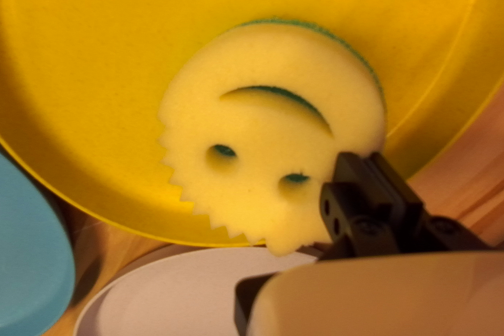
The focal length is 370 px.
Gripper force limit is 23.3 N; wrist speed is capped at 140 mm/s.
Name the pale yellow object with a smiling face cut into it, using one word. Sponge
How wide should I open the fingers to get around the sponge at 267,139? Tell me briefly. 77 mm, roughly.
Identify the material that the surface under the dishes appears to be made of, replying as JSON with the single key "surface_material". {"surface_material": "wood"}
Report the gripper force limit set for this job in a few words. 23.3 N
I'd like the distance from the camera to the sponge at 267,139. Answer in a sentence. Its depth is about 157 mm.
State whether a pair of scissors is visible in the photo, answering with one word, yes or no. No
